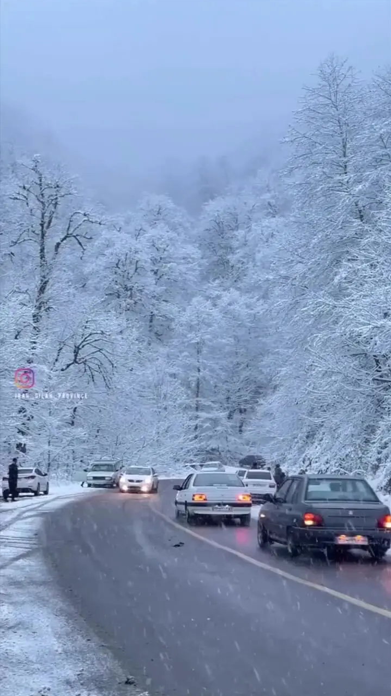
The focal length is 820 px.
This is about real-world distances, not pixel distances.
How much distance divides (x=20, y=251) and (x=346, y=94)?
28646 millimetres

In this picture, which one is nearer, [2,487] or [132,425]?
[2,487]

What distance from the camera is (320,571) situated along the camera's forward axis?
1275 cm

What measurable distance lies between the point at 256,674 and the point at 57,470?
41822 mm

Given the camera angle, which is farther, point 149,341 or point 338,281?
point 149,341

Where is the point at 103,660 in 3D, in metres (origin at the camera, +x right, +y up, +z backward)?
(-0.79, -2.70, -7.08)

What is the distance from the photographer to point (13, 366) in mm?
36878

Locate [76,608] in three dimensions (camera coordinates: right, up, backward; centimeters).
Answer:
(-137, -300, -943)

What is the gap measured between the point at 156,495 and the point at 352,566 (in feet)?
88.2

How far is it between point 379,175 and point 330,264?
3.59m

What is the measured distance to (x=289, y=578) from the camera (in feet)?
38.9

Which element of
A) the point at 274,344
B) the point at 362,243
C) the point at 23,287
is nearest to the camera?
the point at 362,243

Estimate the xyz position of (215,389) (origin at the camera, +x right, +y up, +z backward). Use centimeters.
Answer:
(174, -355, -7075)

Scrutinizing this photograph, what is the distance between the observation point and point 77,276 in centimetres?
6719

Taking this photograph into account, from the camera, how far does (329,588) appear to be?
432 inches

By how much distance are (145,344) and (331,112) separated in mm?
37509

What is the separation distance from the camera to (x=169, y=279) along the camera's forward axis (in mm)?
70684

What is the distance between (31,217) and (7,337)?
1235 cm

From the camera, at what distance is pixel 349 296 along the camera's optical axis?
26.7m

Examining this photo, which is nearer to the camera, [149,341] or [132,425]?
[132,425]

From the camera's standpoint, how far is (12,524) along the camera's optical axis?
20661mm

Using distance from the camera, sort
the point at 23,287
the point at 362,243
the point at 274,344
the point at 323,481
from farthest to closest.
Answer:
the point at 274,344 → the point at 23,287 → the point at 362,243 → the point at 323,481

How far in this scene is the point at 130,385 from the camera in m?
56.4
